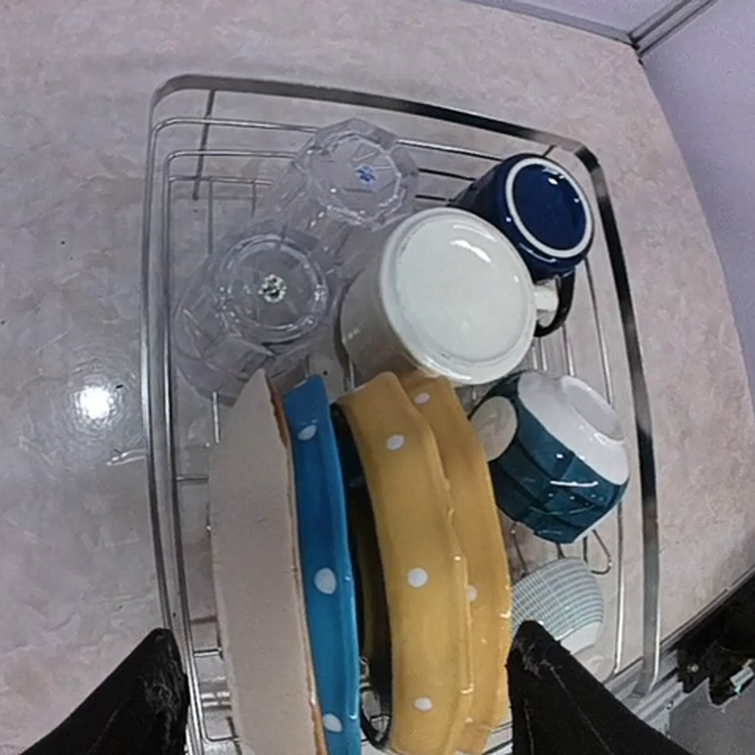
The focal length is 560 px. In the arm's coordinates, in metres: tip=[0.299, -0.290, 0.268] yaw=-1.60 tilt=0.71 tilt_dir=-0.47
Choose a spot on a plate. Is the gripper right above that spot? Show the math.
Plate: pixel (324, 541)
Going straight down, the gripper lands at: (267, 590)
Error right in the picture ≈ 0.020 m
Error up in the picture ≈ 0.014 m
Picture right, in the arm's axes = (cos(yaw), sin(yaw)) = (cos(-1.60), sin(-1.60)) = (-0.029, -1.000)
Picture up, in the arm's axes = (-sin(yaw), cos(yaw)) = (1.000, -0.029)
Move = error right * picture right + error up * picture up = 0.020 * (-0.029, -1.000) + 0.014 * (1.000, -0.029) = (0.013, -0.020) m
Goal = tip + move = (0.299, -0.290) + (0.013, -0.020) = (0.312, -0.310) m
Distance to move = sqrt(0.013^2 + (-0.020)^2) = 0.024 m
Lined up (within 0.02 m)? 0.024 >= 0.02, so no
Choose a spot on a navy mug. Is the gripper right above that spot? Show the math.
Navy mug: pixel (527, 197)
Going straight down, the gripper lands at: (267, 590)
Error right in the picture ≈ 0.179 m
Error up in the picture ≈ 0.199 m
Picture right, in the arm's axes = (cos(yaw), sin(yaw)) = (cos(-1.60), sin(-1.60)) = (-0.029, -1.000)
Picture up, in the arm's axes = (-sin(yaw), cos(yaw)) = (1.000, -0.029)
Move = error right * picture right + error up * picture up = 0.179 * (-0.029, -1.000) + 0.199 * (1.000, -0.029) = (0.194, -0.185) m
Goal = tip + move = (0.299, -0.290) + (0.194, -0.185) = (0.493, -0.475) m
Distance to move = sqrt(0.194^2 + (-0.185)^2) = 0.268 m
Lined up (within 0.02 m)? 0.268 >= 0.02, so no
